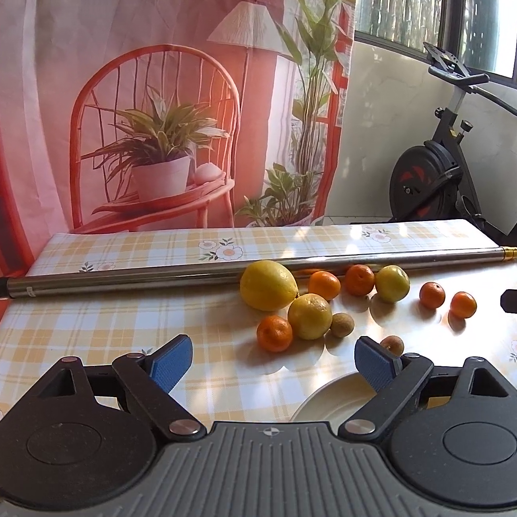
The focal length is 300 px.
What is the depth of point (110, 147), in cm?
46.8
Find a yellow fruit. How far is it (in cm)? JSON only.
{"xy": [267, 286], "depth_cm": 30.8}
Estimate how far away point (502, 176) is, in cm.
101.7
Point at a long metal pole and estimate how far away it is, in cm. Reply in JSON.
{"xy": [188, 275], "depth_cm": 34.2}
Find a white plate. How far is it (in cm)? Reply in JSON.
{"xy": [338, 399], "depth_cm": 23.4}
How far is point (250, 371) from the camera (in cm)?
27.0
